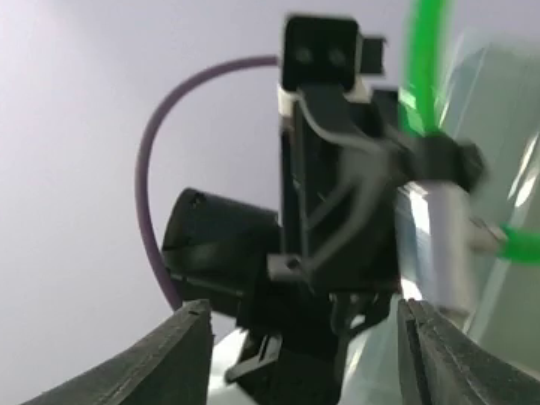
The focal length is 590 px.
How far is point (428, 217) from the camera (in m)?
0.178
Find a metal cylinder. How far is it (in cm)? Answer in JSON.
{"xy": [431, 206], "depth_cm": 17.9}
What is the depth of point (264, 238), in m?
0.338
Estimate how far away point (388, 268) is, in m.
0.240
